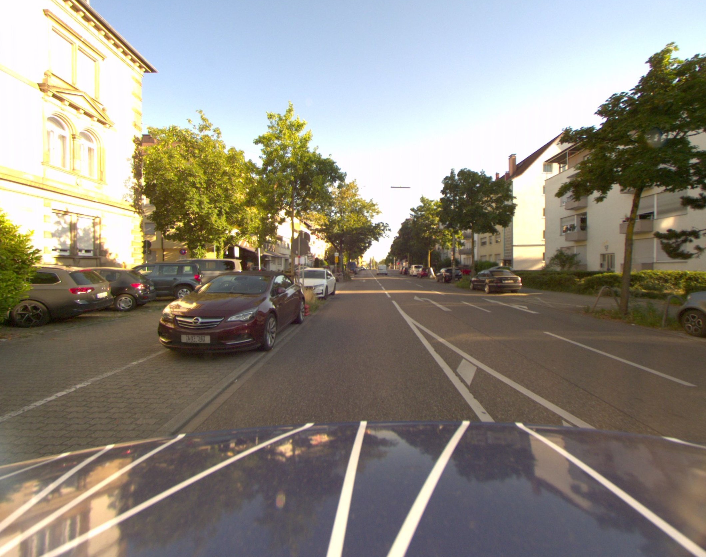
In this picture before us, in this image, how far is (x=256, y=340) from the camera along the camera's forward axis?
5104 mm

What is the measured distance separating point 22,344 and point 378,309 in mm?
9110

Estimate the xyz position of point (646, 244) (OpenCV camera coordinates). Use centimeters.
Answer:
(1975, -225, 1950)

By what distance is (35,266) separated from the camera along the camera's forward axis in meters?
6.46

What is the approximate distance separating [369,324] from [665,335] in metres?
7.34

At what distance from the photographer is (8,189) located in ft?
37.0

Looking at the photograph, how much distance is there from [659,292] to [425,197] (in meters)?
26.8

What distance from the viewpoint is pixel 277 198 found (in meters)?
10.3

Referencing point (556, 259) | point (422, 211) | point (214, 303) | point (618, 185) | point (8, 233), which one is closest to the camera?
point (214, 303)

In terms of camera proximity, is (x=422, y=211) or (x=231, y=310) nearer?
(x=231, y=310)

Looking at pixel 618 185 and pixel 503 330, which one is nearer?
pixel 503 330

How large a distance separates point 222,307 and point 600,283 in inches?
689

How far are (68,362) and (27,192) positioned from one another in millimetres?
10874

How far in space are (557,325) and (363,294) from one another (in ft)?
34.1

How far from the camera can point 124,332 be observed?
7726 mm

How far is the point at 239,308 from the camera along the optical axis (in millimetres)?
5435

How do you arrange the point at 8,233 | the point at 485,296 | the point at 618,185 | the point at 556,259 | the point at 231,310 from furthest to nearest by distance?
the point at 556,259 > the point at 485,296 > the point at 618,185 > the point at 8,233 > the point at 231,310

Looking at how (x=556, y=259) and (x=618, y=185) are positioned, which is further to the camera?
(x=556, y=259)

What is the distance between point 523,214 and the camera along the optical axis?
3607 centimetres

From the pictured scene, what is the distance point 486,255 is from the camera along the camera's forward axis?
45239 millimetres

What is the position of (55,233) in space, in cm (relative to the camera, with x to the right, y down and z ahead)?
(-1245, -191, 1317)

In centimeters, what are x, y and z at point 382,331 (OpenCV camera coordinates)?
(76, 133, 771)

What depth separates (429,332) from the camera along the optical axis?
7.37 m
